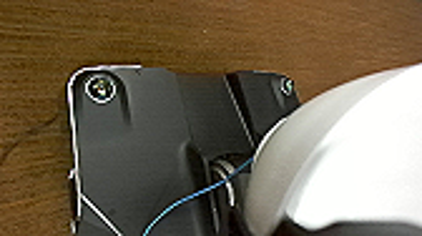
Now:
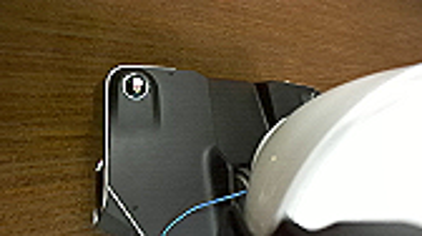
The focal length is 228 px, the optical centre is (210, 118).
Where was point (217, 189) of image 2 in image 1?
[195, 183]
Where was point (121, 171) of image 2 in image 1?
[94, 178]
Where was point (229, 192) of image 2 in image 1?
[207, 185]
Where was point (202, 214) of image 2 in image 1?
[183, 209]
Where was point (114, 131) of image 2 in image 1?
[82, 138]
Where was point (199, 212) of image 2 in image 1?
[181, 207]
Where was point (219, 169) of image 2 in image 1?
[195, 163]
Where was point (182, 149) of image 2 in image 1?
[156, 148]
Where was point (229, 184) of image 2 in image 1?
[207, 178]
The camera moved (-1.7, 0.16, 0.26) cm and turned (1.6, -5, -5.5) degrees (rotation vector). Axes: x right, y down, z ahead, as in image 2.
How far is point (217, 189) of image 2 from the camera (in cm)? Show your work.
In image 1: (195, 183)
Lens distortion: small
With the camera's turn undone = (195, 183) rotated by (-1.6, 5, 5.5) degrees = (208, 189)
Disparity in x = 208 - 217 = -9 px, too small to triangulate
Depth ~ 44.7 cm
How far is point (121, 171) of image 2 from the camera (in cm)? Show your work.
In image 1: (94, 178)
Lens distortion: small
With the camera's turn undone = (94, 178) rotated by (-1.6, 5, 5.5) degrees = (112, 172)
Disparity in x = 112 - 121 = -9 px, too small to triangulate
Depth ~ 40.5 cm
